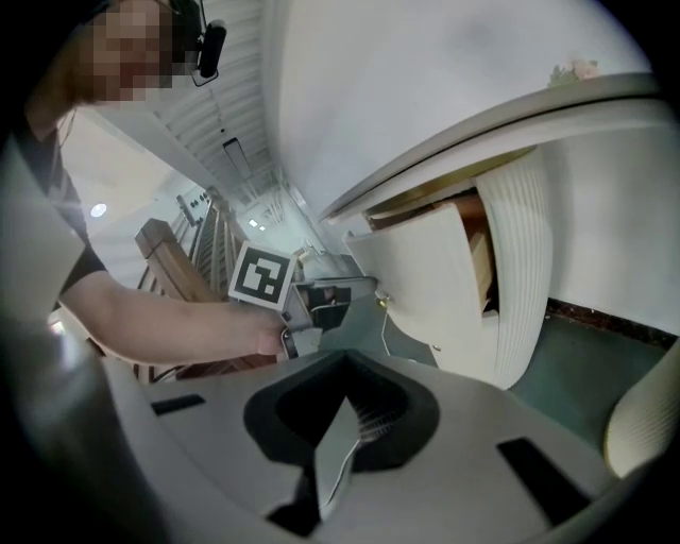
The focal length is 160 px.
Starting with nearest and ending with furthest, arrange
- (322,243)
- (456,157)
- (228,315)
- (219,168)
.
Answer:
(456,157), (228,315), (219,168), (322,243)

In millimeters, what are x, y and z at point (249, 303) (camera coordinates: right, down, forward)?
(-115, 40, 170)

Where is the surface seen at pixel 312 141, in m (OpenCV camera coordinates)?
(-0.311, -1.190, 1.237)

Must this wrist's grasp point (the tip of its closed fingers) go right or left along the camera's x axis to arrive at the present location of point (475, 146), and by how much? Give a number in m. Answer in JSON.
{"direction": "right", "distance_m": 0.088}

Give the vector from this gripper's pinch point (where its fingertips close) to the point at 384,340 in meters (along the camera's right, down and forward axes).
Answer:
(0.239, 0.382, 0.815)

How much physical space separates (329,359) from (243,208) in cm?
524.8

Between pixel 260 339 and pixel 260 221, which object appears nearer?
pixel 260 339

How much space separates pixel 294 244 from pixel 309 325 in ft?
16.43

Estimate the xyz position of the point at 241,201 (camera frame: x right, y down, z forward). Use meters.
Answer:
(-2.730, -1.788, 3.552)

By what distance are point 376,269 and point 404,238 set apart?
0.08m

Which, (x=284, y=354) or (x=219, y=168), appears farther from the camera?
(x=219, y=168)

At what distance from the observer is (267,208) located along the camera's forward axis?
4242 mm

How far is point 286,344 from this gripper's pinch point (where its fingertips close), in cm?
12.0

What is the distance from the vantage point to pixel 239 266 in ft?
0.52

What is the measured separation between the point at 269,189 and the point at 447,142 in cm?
489.6

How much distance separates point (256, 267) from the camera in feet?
0.53

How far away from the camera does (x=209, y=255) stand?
1.09 m

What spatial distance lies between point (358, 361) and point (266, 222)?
529.0 centimetres

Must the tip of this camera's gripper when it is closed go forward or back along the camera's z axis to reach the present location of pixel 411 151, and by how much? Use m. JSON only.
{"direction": "back", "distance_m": 0.020}

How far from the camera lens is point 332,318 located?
0.782 ft

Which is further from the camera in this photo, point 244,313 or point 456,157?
point 244,313

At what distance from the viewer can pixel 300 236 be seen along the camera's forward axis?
4.76 meters

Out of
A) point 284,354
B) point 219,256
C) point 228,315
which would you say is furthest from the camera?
point 219,256

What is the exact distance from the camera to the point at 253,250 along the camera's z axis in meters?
0.16

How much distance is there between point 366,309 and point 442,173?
4.157 ft

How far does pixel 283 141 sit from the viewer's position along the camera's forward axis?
176.9cm

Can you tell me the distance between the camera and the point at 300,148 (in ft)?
4.95
